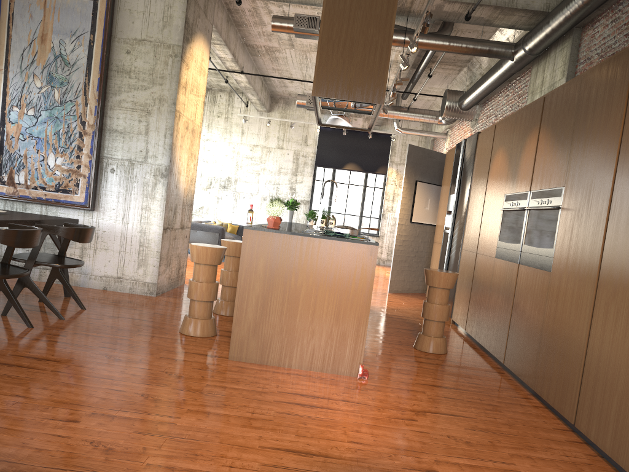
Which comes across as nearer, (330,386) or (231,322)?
(330,386)

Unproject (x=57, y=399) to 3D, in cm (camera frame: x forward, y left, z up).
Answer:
(366, 173, -98)

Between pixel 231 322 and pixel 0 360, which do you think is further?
pixel 231 322

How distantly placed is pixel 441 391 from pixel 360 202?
14137mm

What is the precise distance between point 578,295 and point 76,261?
5.19 m

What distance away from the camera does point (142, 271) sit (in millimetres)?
7723

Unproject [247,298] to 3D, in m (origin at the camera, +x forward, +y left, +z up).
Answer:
(5.04, 0.62, -0.42)

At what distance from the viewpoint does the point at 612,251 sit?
399 cm

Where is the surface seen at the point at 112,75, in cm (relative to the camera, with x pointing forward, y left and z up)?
(755, 281, 247)

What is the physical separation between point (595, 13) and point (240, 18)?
7.02m

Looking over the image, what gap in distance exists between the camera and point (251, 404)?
403 centimetres

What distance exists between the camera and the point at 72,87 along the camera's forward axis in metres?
7.53

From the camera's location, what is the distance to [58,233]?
5.70 meters

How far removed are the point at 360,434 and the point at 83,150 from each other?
5.87 meters

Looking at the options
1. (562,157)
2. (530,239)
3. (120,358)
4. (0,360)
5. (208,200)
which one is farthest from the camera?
(208,200)

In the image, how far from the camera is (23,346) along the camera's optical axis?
4.71 meters

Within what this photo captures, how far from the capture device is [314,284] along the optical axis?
5.00 metres

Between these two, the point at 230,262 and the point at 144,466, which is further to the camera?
the point at 230,262

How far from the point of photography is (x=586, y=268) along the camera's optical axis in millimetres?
4358

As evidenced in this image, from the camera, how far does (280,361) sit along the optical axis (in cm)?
506

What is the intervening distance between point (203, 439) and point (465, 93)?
10.3 meters

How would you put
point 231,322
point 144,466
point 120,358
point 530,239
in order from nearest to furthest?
1. point 144,466
2. point 120,358
3. point 530,239
4. point 231,322

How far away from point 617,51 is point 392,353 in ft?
14.1
